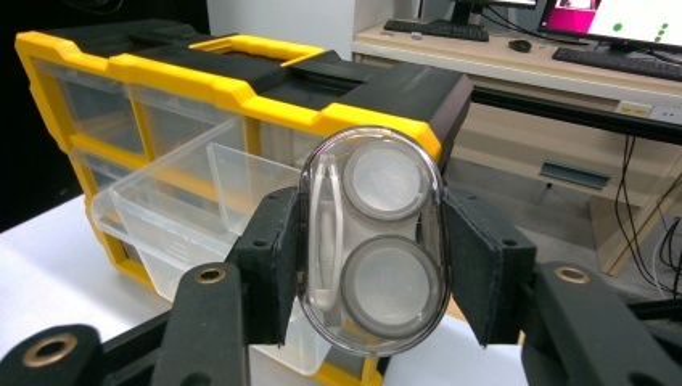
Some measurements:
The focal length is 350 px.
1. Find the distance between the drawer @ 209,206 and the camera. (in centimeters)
24.1 cm
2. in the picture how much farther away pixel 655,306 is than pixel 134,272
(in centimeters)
57.2 cm
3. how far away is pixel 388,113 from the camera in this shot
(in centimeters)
20.7 cm
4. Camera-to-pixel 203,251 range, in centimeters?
16.4 cm
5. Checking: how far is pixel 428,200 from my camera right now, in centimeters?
9.7 cm
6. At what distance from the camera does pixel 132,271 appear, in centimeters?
46.6 cm
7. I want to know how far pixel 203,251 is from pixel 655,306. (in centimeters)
136.7 cm
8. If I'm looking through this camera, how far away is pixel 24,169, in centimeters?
123.8 cm
